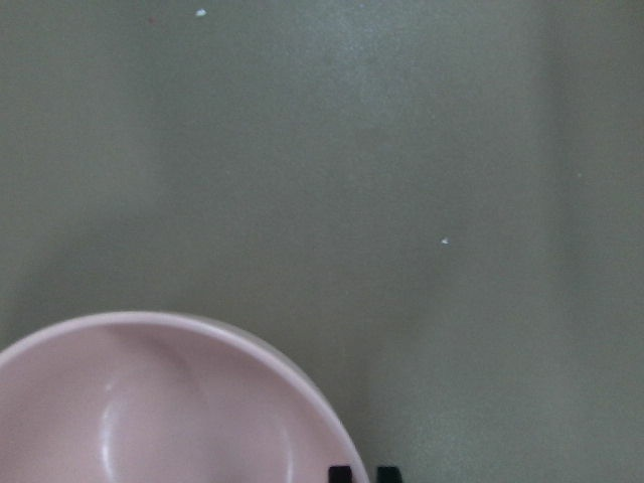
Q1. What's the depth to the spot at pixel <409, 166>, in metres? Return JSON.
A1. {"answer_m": 0.181}

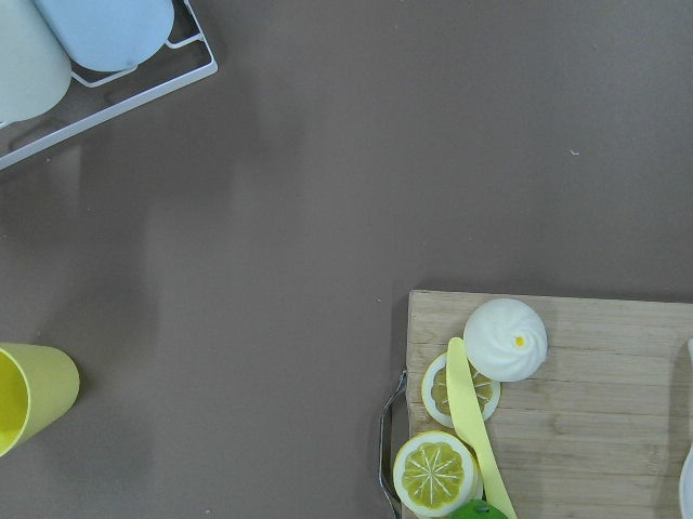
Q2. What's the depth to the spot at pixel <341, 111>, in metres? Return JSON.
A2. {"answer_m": 0.412}

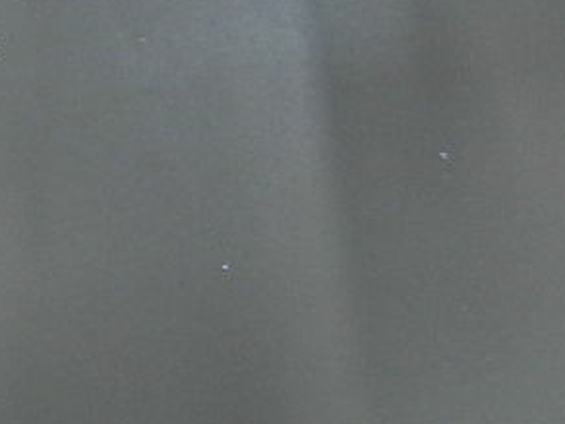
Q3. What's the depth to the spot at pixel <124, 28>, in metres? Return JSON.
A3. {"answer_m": 0.354}

